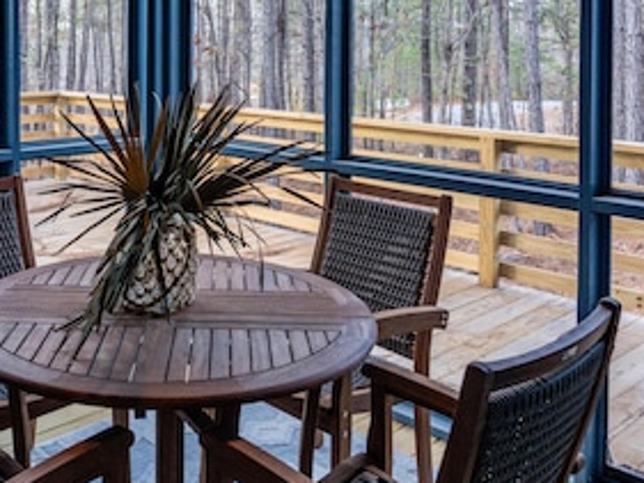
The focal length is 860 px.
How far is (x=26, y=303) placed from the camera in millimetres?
2207

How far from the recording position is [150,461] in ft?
10.0

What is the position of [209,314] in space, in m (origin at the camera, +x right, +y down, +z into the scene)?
(-0.29, 0.19, 2.21)

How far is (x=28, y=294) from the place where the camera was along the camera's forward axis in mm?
2287

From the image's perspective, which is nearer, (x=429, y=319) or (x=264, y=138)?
(x=429, y=319)

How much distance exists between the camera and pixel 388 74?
3.65 meters

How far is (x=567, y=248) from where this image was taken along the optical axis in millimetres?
3422

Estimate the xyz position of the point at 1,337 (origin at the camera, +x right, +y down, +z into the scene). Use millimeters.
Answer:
(-751, 230, 1956)

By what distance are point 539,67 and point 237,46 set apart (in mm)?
1560

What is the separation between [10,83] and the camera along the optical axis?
3.73m

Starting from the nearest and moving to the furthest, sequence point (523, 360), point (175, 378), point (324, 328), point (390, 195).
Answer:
point (523, 360), point (175, 378), point (324, 328), point (390, 195)

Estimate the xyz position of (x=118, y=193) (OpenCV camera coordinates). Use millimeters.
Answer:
(-503, -117, 2075)

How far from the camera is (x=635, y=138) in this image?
3.02 m

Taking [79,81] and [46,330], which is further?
[79,81]

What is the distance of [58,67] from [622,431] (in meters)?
2.83

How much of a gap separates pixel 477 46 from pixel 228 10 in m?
1.39

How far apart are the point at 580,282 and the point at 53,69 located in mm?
2507

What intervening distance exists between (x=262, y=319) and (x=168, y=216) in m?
0.38

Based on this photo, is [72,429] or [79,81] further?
[79,81]

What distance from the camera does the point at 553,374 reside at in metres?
1.50

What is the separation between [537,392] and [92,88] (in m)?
3.26

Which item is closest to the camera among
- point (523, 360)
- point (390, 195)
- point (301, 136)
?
point (523, 360)

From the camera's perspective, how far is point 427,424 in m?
2.71
